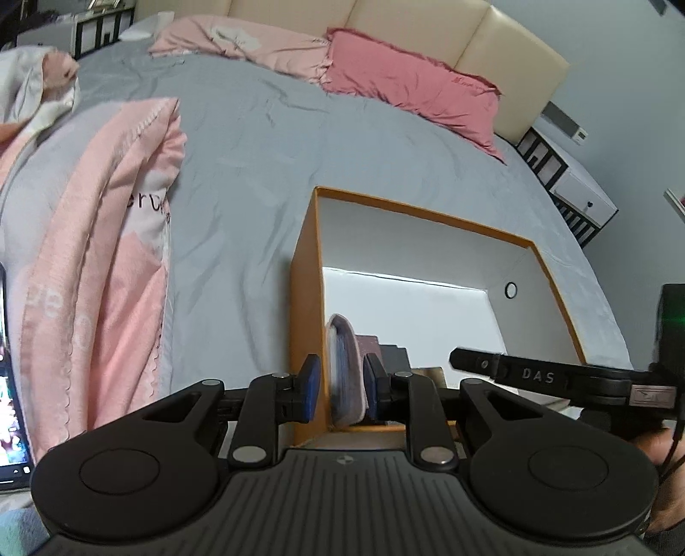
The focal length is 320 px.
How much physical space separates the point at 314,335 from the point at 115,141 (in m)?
0.241

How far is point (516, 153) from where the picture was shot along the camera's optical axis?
1163 mm

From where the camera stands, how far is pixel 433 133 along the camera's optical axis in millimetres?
860

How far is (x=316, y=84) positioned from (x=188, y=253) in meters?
0.746

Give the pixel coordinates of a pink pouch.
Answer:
(344, 371)

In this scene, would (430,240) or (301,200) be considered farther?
(301,200)

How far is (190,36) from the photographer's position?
0.724 m

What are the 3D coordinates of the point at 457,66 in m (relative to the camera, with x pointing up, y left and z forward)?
(0.898, -0.458, 1.019)

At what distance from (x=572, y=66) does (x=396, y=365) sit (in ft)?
5.433

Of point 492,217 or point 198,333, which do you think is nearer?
point 198,333

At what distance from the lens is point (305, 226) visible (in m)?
0.306

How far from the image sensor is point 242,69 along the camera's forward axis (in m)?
0.729

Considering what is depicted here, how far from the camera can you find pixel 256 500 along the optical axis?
46mm

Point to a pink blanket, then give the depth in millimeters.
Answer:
(107, 240), 206 millimeters

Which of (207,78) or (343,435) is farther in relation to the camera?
(207,78)

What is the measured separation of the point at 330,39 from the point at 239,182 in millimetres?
904

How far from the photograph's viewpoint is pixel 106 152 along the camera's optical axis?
194 millimetres

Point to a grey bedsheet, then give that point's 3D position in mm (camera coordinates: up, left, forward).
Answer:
(239, 179), at (159, 156, 439)

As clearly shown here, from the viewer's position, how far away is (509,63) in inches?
37.76

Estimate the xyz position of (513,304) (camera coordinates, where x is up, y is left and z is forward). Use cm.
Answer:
(-2.4, -23.6, 40.4)
